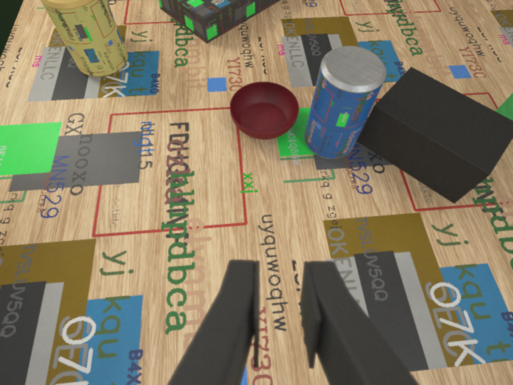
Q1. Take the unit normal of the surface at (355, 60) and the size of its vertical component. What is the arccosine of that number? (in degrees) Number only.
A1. 0

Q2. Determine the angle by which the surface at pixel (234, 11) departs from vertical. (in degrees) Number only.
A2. 0

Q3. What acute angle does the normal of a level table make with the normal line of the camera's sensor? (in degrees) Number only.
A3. 28

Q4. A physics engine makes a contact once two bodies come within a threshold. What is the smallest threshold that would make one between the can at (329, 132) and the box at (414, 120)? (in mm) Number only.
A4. 5

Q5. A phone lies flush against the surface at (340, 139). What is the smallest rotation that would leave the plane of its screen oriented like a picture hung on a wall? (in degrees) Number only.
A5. 0

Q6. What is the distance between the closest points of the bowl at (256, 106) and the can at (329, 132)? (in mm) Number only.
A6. 13

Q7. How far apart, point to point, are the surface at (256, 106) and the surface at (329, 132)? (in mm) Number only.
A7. 123

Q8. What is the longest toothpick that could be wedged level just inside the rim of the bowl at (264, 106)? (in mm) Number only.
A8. 86

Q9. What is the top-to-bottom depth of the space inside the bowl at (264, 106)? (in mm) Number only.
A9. 25

